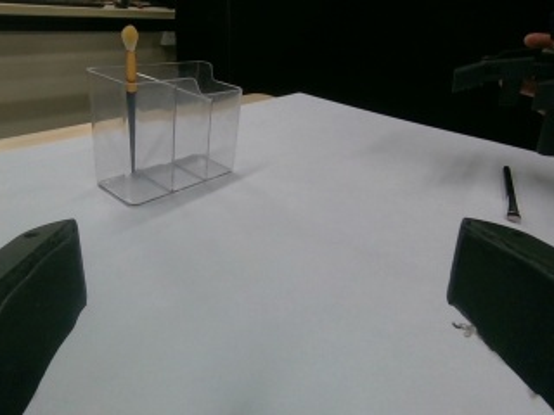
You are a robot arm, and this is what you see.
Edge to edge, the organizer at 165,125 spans 12.9 centimetres.
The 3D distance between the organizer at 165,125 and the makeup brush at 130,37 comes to 7.8 centimetres.
